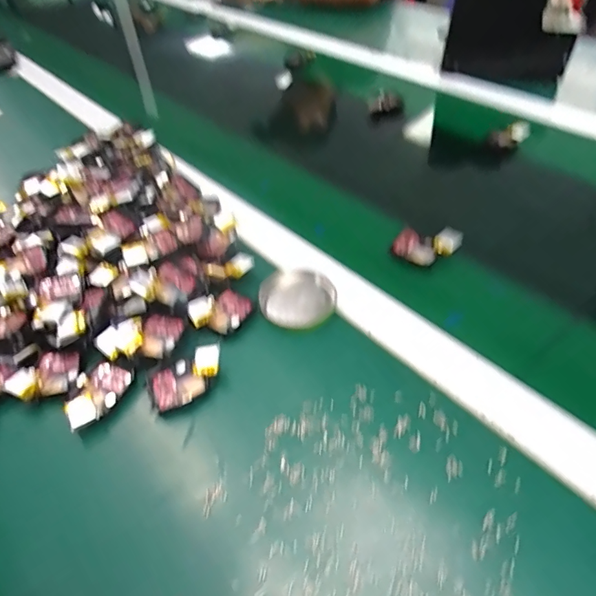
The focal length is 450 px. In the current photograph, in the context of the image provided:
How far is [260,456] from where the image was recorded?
0.303 meters

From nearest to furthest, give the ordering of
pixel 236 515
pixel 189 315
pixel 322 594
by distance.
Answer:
pixel 322 594 → pixel 236 515 → pixel 189 315

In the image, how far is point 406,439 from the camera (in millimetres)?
308

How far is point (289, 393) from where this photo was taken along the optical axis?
0.334 metres

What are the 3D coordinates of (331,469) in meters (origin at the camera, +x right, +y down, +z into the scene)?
(0.022, 0.112, 0.298)

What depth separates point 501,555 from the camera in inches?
10.12

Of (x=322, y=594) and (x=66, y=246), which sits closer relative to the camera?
(x=322, y=594)

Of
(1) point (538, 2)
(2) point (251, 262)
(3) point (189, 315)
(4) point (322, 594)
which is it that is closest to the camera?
(4) point (322, 594)

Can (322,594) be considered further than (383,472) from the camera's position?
No

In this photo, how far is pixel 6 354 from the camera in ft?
1.167

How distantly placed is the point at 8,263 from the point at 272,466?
0.957ft

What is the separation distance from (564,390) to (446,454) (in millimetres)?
188

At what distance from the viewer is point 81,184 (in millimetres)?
460

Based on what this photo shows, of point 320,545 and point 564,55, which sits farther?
point 564,55

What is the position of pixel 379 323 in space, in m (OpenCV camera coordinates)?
(0.068, 0.021, 0.376)

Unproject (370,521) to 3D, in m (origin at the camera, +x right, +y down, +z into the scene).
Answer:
(0.043, 0.135, 0.274)

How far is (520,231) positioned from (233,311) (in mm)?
676

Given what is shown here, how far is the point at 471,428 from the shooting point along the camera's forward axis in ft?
1.017

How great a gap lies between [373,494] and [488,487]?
7.2cm

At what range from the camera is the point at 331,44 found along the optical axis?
104.7cm

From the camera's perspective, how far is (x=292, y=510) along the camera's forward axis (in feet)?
0.921

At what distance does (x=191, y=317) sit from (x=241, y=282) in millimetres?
58

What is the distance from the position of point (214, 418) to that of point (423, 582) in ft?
0.537
